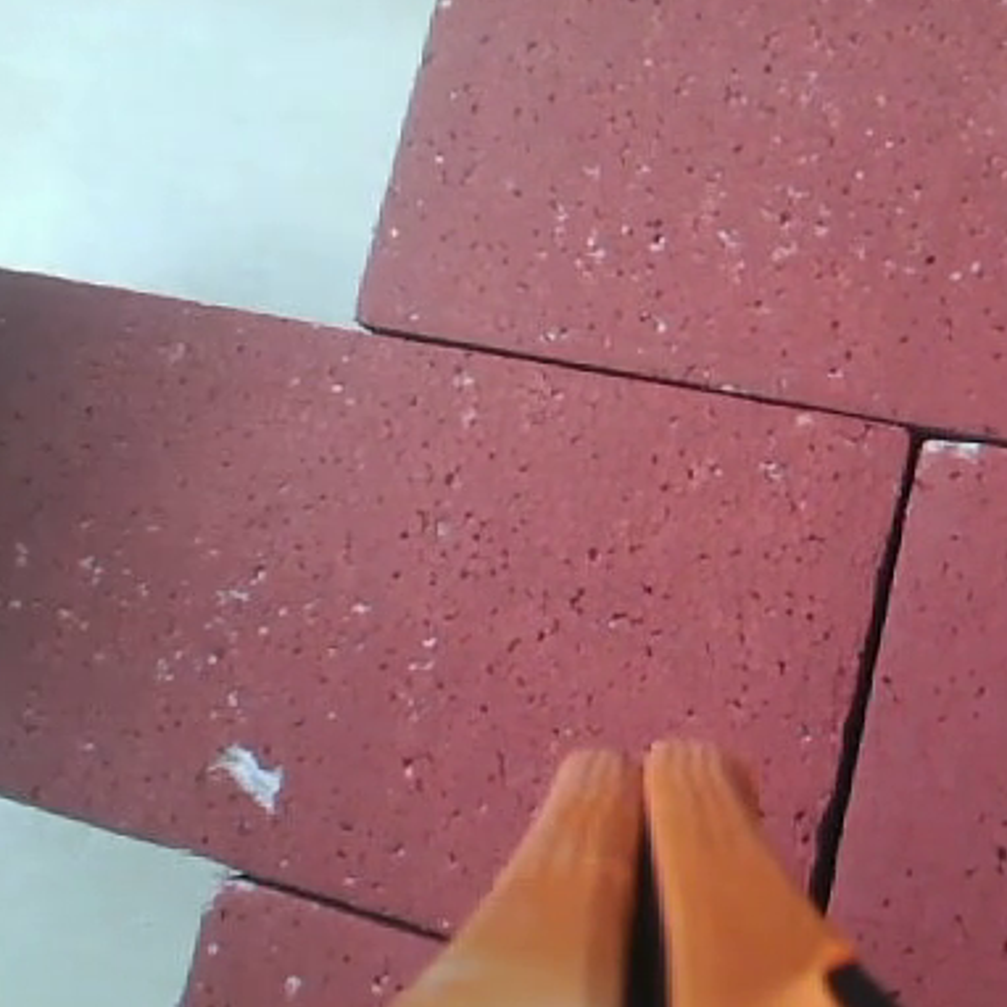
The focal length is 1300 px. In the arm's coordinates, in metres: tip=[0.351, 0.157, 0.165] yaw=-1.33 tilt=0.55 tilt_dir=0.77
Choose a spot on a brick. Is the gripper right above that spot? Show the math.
Brick: at (193, 552)
Where the gripper would land: (847, 744)
Gap right in the picture: about -0.147 m
Gap up in the picture: about 0.038 m
Picture right, in the arm's axes = (cos(yaw), sin(yaw)) = (cos(-1.33), sin(-1.33)) = (0.238, -0.971)
Picture up, in the arm's axes = (-sin(yaw), cos(yaw)) = (0.971, 0.238)
Move = gap right * picture right + gap up * picture up = -0.147 * (0.238, -0.971) + 0.038 * (0.971, 0.238) = (0.002, 0.152) m
Target = tip + move = (0.351, 0.157) + (0.002, 0.152) = (0.353, 0.309) m
Length of the move = sqrt(0.002^2 + 0.152^2) = 0.152 m
Lined up (within 0.02 m)? 0.152 >= 0.02, so no
